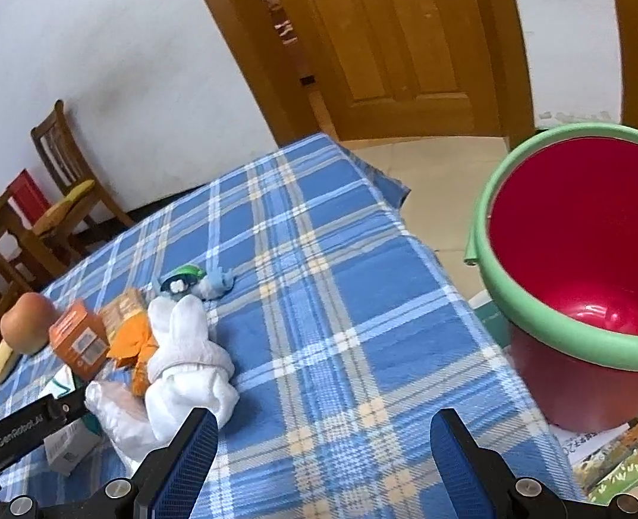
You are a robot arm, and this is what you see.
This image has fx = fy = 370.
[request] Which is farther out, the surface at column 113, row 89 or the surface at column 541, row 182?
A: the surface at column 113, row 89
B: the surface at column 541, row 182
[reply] A
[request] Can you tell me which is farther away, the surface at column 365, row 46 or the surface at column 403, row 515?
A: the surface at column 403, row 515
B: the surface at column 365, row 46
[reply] B
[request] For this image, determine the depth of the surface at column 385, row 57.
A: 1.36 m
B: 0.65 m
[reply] A
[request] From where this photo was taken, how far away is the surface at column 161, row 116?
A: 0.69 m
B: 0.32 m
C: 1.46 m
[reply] C
